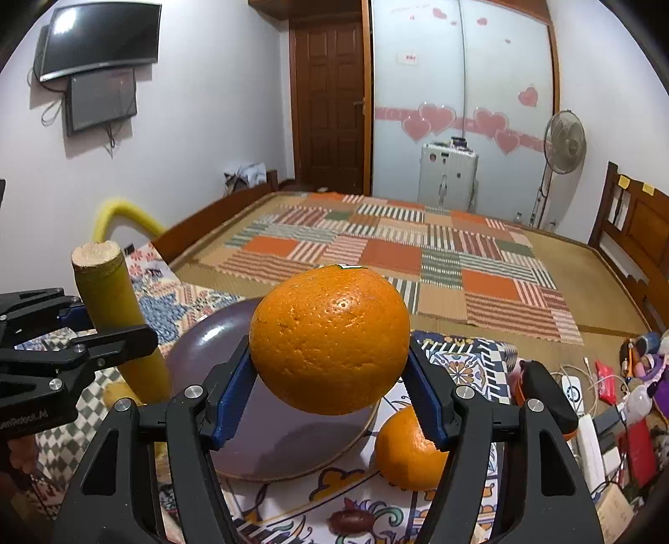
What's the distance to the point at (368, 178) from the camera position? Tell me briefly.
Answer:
About 192.2 cm from the camera.
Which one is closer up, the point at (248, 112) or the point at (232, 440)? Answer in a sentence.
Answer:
That would be the point at (232, 440).
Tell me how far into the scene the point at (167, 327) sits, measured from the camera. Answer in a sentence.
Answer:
It's 27.4 cm away.
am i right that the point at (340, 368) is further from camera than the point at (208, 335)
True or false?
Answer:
False
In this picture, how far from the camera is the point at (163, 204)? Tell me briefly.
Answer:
Estimated at 126.7 cm.
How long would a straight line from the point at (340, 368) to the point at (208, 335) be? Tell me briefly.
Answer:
About 20.8 cm.
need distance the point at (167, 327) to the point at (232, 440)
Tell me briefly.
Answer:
18.5 cm
